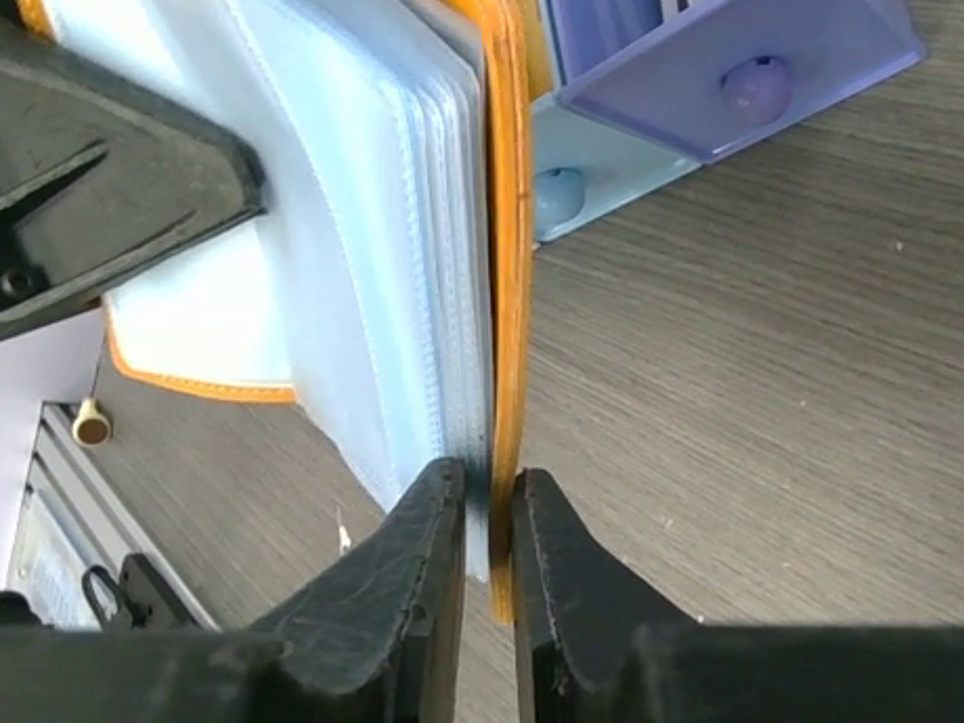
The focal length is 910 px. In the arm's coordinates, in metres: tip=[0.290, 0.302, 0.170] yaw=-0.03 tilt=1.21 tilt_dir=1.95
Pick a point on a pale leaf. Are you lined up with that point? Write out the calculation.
Pale leaf: at (332, 168)
Spot straight below the gripper: (485, 482)
Gap right in the image ≈ -0.007 m
Gap up in the image ≈ 0.049 m
Image right, in the arm's axes = (cos(yaw), sin(yaw)) = (cos(-0.03), sin(-0.03)) = (1.000, -0.030)
Image up, in the arm's axes = (-sin(yaw), cos(yaw)) = (0.030, 1.000)
Move = gap right × image right + gap up × image up = -0.007 × (1.000, -0.030) + 0.049 × (0.030, 1.000) = (-0.006, 0.049) m
New position = tip + move = (0.290, 0.302) + (-0.006, 0.049) = (0.284, 0.351) m
Length of the move = √((-0.006)² + 0.049²) = 0.049 m
Lined up (within 0.02 m)? 0.049 ≥ 0.02, so no
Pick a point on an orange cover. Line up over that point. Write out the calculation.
Orange cover: at (508, 231)
Spot straight below the gripper: (485, 482)
Gap right in the image ≈ 0.019 m
Gap up in the image ≈ 0.036 m
Image right, in the arm's axes = (cos(yaw), sin(yaw)) = (cos(-0.03), sin(-0.03)) = (1.000, -0.030)
Image up, in the arm's axes = (-sin(yaw), cos(yaw)) = (0.030, 1.000)
Move = gap right × image right + gap up × image up = 0.019 × (1.000, -0.030) + 0.036 × (0.030, 1.000) = (0.020, 0.035) m
New position = tip + move = (0.290, 0.302) + (0.020, 0.035) = (0.310, 0.337) m
Length of the move = √(0.020² + 0.035²) = 0.040 m
Lined up before moving (within 0.02 m)? 0.040 ≥ 0.02, so no
